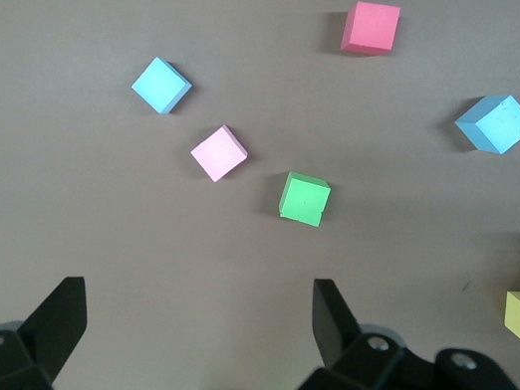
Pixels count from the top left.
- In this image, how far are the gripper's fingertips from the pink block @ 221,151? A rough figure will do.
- 0.42 m
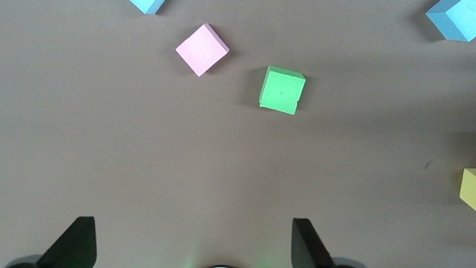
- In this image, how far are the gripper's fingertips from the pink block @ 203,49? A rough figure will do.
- 0.41 m
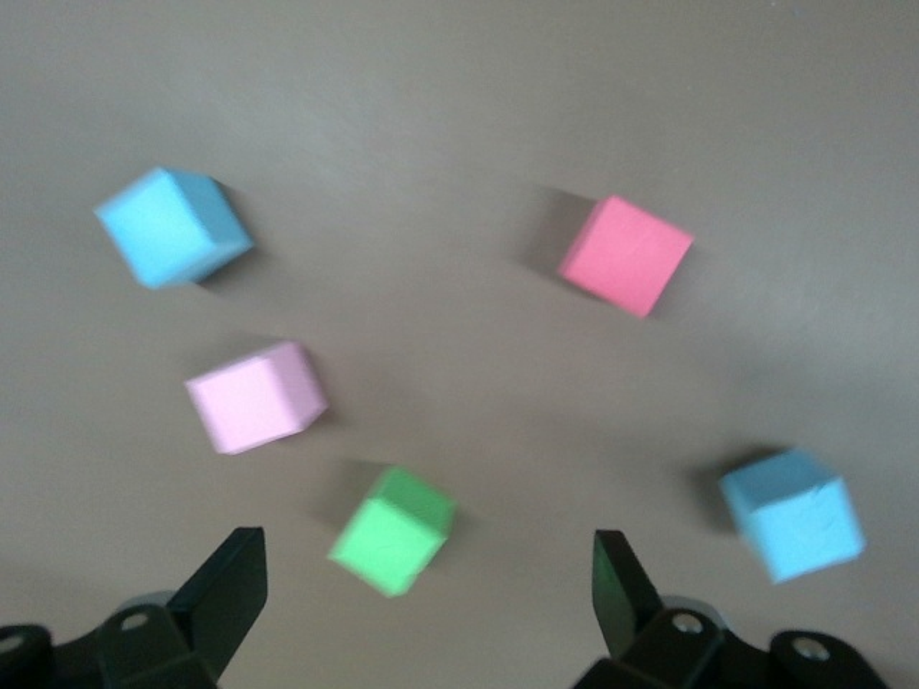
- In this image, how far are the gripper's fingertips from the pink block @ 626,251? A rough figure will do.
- 0.26 m
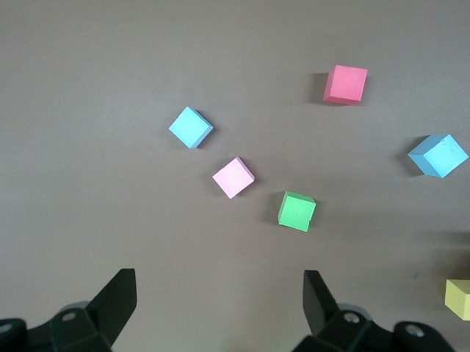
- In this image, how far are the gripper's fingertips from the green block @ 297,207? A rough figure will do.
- 0.43 m
